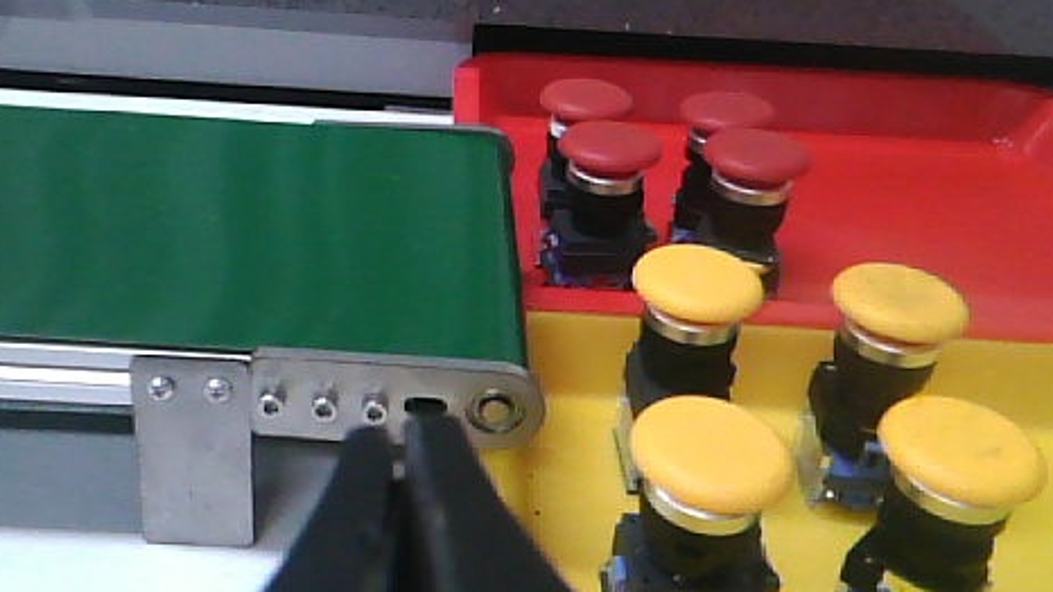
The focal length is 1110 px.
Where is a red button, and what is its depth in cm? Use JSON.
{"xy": [608, 150], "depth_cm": 40.9}
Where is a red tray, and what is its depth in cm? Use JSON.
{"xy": [984, 184], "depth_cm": 56.4}
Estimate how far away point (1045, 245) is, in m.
0.514
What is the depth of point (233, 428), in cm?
31.4
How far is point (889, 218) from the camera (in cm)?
52.9
